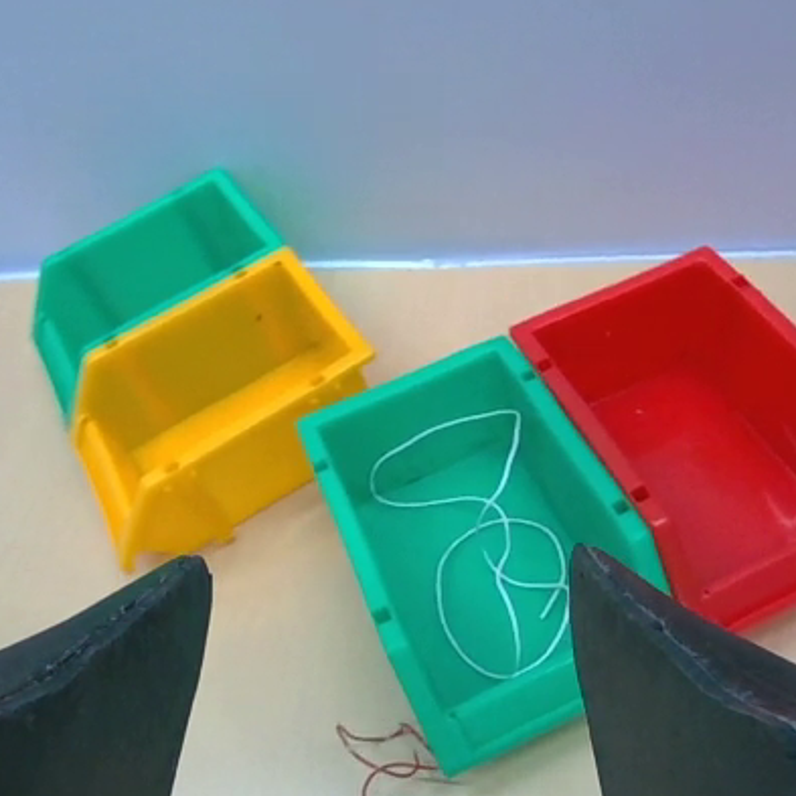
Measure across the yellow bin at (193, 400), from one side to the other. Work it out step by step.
Real size ≈ 13.2 cm
Edges: (167, 309), (271, 502)
Apparent size = sqrt((271 - 167)^2 + (502 - 309)^2) = 219 px
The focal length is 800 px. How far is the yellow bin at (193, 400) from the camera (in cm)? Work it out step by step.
Depth = focal length * real size / apparent size = 800 * 13.2 / 219 = 48.2 cm
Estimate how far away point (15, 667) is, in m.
0.091
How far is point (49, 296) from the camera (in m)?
0.557
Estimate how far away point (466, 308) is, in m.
0.551
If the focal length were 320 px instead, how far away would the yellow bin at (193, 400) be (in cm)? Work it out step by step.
Depth = focal length * real size / apparent size = 320 * 13.2 / 219 = 19.3 cm
